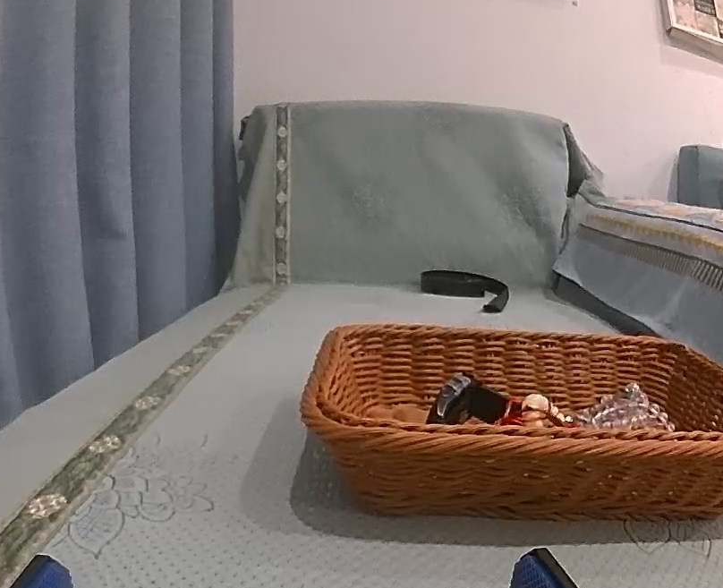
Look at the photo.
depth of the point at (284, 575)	218 millimeters.
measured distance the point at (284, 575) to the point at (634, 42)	1670 millimeters.
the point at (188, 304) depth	1075 millimeters.
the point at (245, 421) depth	391 millimeters.
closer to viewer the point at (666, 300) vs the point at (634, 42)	The point at (666, 300).
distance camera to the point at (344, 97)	1412 millimeters.
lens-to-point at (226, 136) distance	1373 millimeters.
